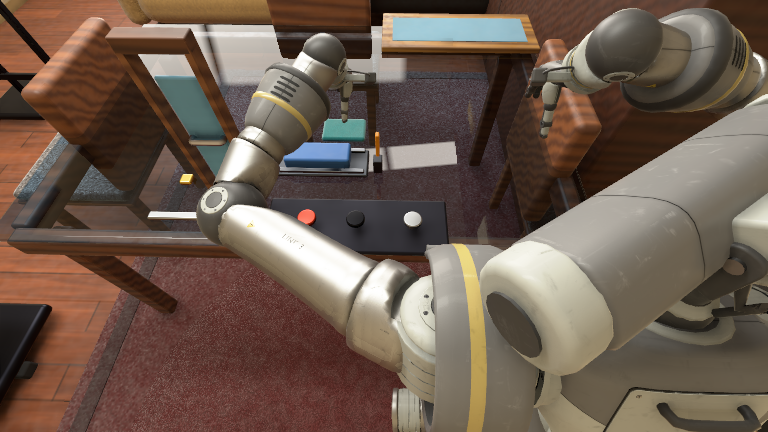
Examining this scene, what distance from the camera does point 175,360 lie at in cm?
141.4

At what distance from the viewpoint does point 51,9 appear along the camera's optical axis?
9.649ft

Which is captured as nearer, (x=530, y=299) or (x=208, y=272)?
(x=530, y=299)

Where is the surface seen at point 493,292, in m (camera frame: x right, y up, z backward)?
(0.071, -0.050, -0.229)

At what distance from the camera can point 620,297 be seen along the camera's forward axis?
0.200 m

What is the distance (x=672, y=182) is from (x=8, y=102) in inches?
130.16

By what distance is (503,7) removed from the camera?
6.775 ft

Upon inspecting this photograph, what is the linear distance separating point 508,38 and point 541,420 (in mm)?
1244

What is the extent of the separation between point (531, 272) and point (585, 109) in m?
0.873

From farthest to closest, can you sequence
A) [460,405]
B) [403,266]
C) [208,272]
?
1. [208,272]
2. [403,266]
3. [460,405]

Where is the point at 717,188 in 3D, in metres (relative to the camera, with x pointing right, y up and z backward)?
(0.217, 0.018, -0.230)

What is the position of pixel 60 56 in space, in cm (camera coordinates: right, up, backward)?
(-95.0, 46.8, -104.1)

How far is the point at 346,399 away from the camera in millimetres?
1335

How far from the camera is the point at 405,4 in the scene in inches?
95.07

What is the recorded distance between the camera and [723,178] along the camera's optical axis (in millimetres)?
235

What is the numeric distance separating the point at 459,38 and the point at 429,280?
4.002ft

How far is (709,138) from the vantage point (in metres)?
0.289

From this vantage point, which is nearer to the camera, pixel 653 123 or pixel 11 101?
pixel 653 123

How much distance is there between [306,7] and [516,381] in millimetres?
1495

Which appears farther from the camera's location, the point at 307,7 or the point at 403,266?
the point at 307,7

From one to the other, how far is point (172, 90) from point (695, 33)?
0.811 m

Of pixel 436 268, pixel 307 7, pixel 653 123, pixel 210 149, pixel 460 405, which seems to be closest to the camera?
pixel 460 405

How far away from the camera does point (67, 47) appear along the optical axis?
106.6 cm
